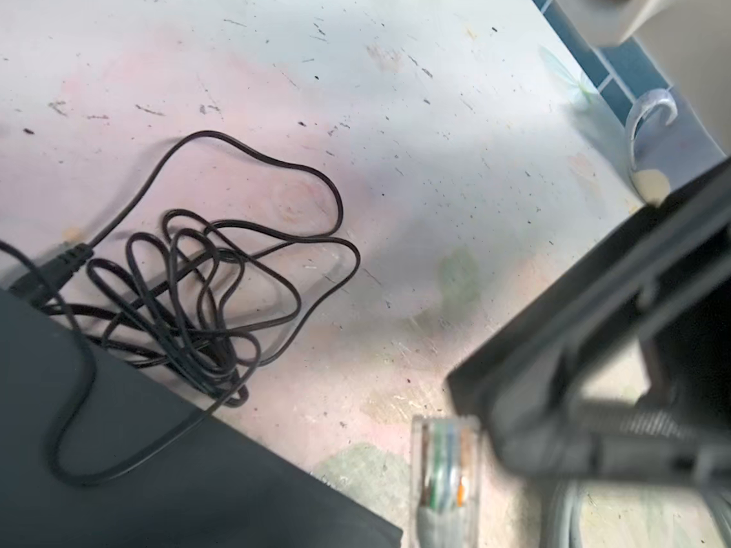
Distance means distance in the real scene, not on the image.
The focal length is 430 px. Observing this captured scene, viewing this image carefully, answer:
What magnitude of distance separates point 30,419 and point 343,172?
16.5 centimetres

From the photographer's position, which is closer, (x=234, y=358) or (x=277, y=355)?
(x=234, y=358)

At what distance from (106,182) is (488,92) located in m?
0.284

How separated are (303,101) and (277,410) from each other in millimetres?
164

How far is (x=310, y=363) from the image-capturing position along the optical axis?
0.179 metres

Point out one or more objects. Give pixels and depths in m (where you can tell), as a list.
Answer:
- switch (68, 512): 0.110 m
- clear plug (444, 477)
- grey cable (441, 534)

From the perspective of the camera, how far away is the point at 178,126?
0.214 metres

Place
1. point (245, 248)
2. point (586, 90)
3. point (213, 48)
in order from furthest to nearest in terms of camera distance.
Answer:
point (586, 90) → point (213, 48) → point (245, 248)

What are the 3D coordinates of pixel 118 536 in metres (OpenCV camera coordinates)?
(-0.059, 0.060, 0.111)

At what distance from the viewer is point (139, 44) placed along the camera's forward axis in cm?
23.0

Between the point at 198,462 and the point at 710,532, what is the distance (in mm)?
284

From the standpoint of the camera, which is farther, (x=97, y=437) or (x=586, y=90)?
(x=586, y=90)

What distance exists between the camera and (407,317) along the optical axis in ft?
0.689

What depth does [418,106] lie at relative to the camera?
0.306 m

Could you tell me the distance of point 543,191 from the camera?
1.069 ft

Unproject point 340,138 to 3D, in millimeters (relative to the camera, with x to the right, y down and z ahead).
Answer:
(-11, -68, 256)

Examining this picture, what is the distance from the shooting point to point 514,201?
11.85 inches

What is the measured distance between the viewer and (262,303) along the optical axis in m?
0.185
